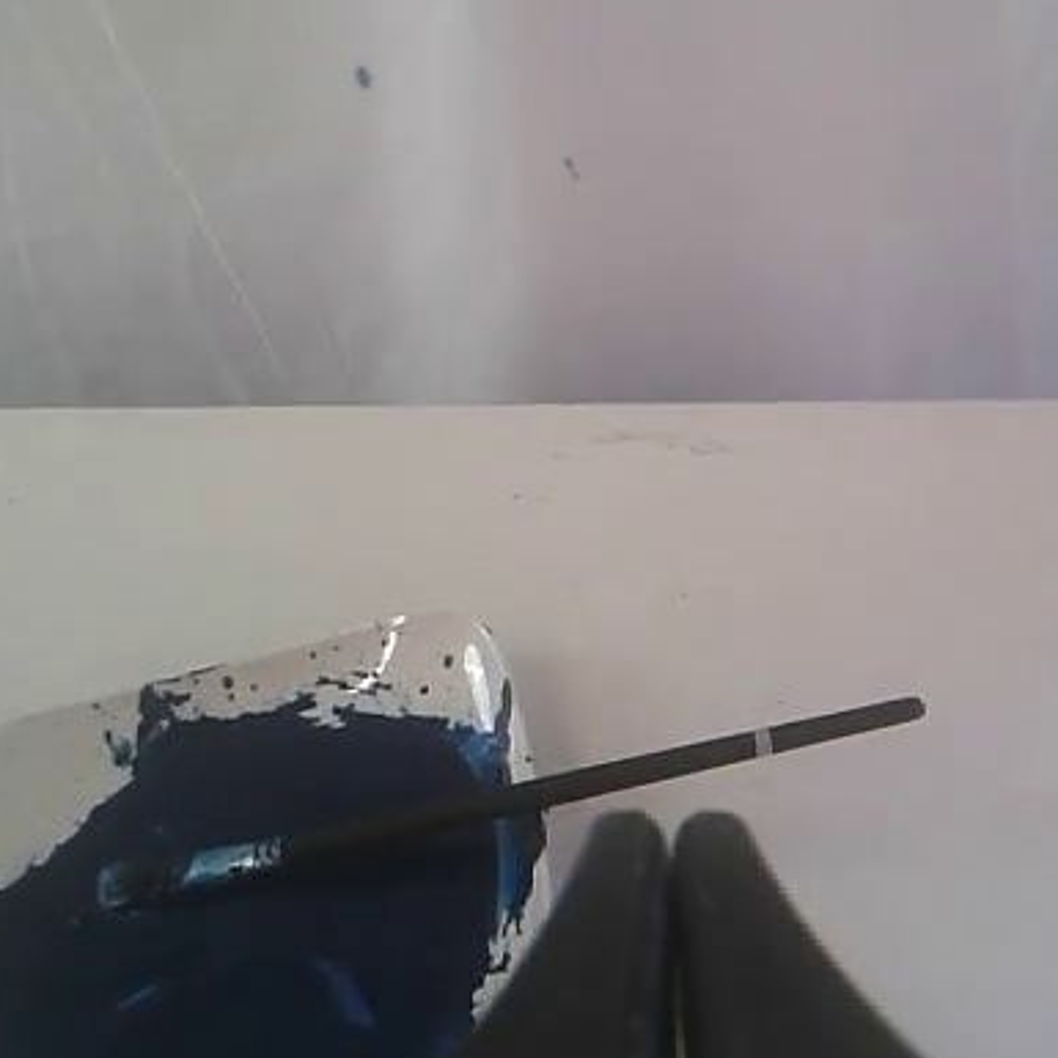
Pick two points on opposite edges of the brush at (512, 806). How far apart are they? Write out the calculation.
Actual span ≈ 31.8 cm
Opposite edges: (101, 893), (902, 725)
Span in pixels = √((902 - 101)² + (893 - 725)²) = 818 px
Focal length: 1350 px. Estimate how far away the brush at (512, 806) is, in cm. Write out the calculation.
Depth = focal length × actual span / span in pixels = 1350 × 31.8 / 818 = 52.5 cm
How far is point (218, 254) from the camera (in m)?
0.81
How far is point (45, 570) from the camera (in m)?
0.70
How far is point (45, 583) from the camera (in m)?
0.69
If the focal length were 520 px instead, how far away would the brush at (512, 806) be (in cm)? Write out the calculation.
Depth = focal length × actual span / span in pixels = 520 × 31.8 / 818 = 20.2 cm
